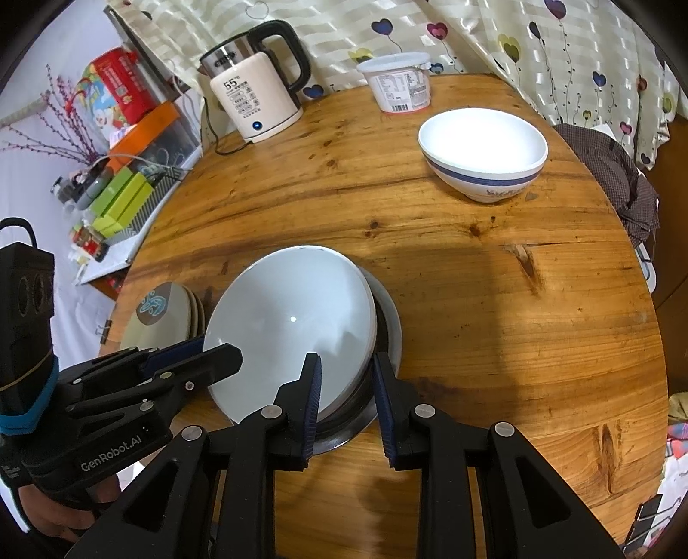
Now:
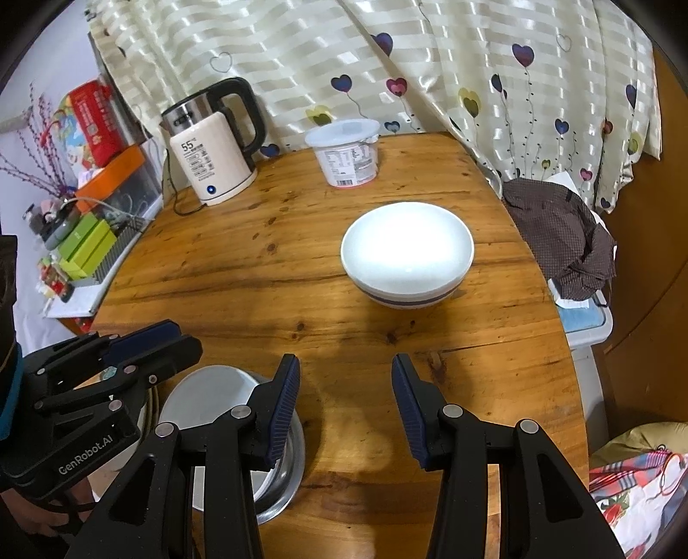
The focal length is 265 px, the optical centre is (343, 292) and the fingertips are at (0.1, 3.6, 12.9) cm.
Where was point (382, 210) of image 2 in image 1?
[452, 113]
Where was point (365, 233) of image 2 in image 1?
[438, 129]
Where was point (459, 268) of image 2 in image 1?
[536, 160]
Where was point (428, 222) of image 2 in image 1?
[497, 125]
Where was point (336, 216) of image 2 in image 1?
[396, 134]
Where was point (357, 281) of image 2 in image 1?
[442, 160]
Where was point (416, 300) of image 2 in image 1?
[504, 178]
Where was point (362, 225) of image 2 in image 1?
[434, 123]
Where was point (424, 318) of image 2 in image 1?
[503, 215]
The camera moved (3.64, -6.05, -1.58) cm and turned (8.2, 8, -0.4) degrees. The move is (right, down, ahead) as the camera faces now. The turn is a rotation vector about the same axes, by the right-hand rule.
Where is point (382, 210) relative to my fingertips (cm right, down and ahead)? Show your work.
Match in image 1: (452, 113)
Lens distortion: too large to triangulate
Estimated depth ≈ 24.2 cm
Right of the camera ≈ 3.8 cm
Down from the camera ≈ -7.8 cm
From the fingertips = (right, down, depth) − fingertips = (3.8, -7.8, 24.2) − (0.1, 3.6, 12.9) = (3.7, -11.4, 11.3) cm
Between the fingers? no
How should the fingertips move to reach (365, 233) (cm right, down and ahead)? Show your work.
Match in image 1: (438, 129)
Lens distortion: too large to triangulate
Estimated depth ≈ 23.7 cm
Right of the camera = (x − centre x) × depth ÷ focal length = (365 − 343) × 23.7 ÷ 265 = 2.0 cm
Down from the camera = (y − centre y) × depth ÷ focal length = (233 − 292) × 23.7 ÷ 265 = -5.3 cm
From the fingertips = (right, down, depth) − fingertips = (2.0, -5.3, 23.7) − (0.1, 3.6, 12.9) = (1.9, -8.9, 10.8) cm
Between the fingers? no
